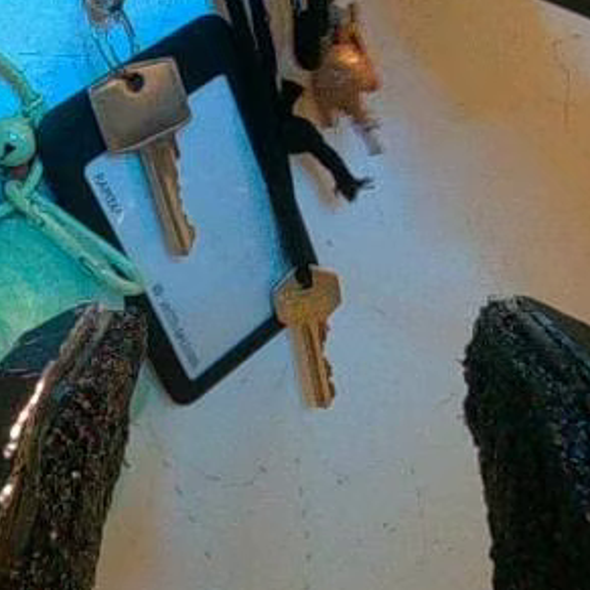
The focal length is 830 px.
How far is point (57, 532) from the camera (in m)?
0.080
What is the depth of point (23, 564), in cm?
7.2
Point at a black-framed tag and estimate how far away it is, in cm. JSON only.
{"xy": [234, 266], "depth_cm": 25.5}
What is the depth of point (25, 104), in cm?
21.0
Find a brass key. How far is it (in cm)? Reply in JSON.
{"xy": [138, 100], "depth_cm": 21.5}
